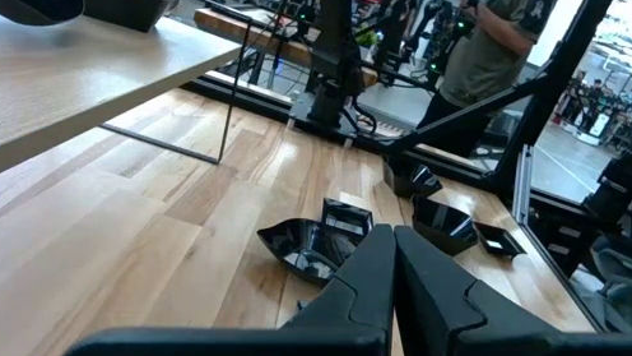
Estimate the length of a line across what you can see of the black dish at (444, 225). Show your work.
True size ≈ 9.2 cm
Edges: (414, 208), (473, 244)
Apparent size = sqrt((473 - 414)^2 + (244 - 208)^2) = 69 px
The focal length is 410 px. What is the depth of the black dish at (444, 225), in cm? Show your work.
Depth = focal length * true size / apparent size = 410 * 9.2 / 69 = 54.7 cm
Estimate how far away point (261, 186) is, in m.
0.515
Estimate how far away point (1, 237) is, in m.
0.305
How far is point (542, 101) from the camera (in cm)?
78.0
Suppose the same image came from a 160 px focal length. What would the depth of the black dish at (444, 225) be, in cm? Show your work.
Depth = focal length * true size / apparent size = 160 * 9.2 / 69 = 21.3 cm
